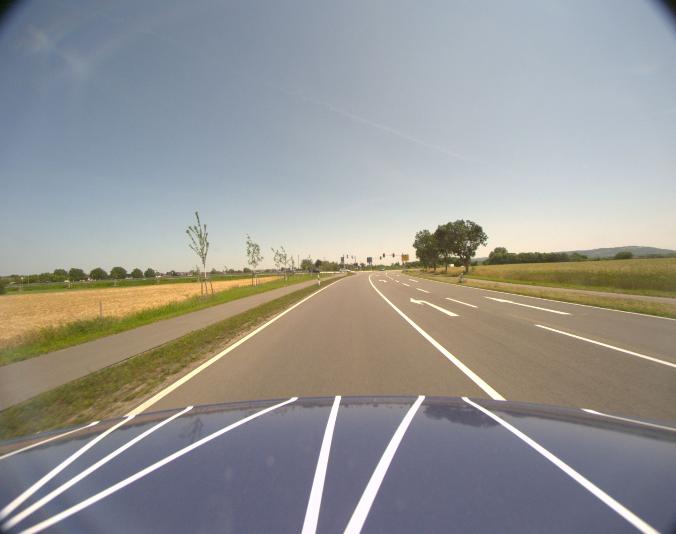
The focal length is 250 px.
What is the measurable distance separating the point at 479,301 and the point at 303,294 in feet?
33.7

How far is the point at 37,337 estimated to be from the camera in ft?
26.0

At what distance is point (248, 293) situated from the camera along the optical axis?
2146 cm

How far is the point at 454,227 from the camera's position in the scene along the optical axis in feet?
133

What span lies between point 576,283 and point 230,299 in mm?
25817

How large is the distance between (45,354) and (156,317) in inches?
191

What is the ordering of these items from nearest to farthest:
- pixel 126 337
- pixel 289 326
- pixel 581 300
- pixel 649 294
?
pixel 289 326
pixel 126 337
pixel 581 300
pixel 649 294

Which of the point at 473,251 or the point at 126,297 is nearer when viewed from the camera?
the point at 126,297

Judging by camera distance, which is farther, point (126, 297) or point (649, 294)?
point (126, 297)

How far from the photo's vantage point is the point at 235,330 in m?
6.93

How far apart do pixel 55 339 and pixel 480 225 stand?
1821 inches

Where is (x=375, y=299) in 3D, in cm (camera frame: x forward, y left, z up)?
(1318, -200, -174)

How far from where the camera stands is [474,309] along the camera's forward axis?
9351 millimetres

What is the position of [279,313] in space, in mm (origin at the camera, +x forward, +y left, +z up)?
(9463, 2253, -1797)

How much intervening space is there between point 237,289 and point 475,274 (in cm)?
3445

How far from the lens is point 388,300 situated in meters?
12.5

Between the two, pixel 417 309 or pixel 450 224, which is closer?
pixel 417 309

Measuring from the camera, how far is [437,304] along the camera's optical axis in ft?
35.6

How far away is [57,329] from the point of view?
348 inches

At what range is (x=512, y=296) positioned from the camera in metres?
13.5

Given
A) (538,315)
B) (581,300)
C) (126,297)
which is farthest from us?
(126,297)

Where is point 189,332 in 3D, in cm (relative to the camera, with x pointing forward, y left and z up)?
(884, 536, -237)

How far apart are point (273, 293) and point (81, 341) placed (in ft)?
43.6
